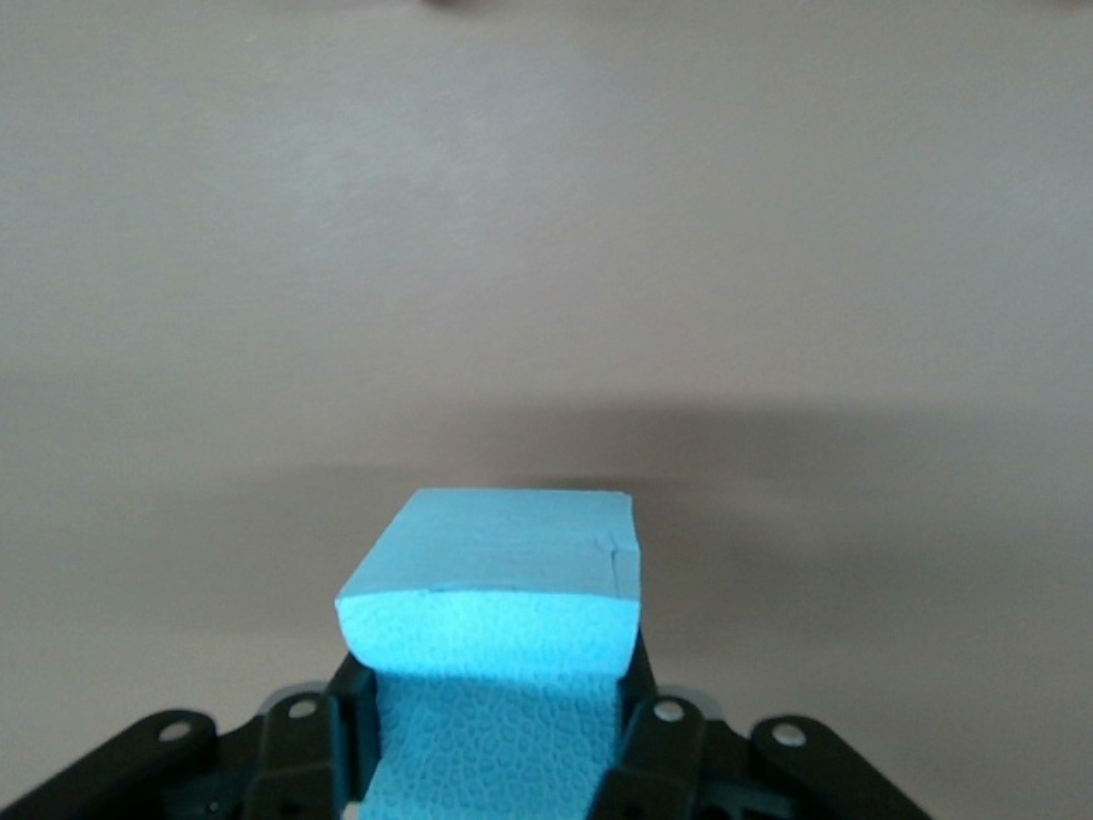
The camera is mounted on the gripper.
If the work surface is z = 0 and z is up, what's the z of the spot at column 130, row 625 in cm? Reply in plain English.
Relative to the work surface, the height of the spot at column 130, row 625 is 0.0 centimeters.
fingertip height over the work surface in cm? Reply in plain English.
The tool tip's height over the work surface is 11.2 centimeters.
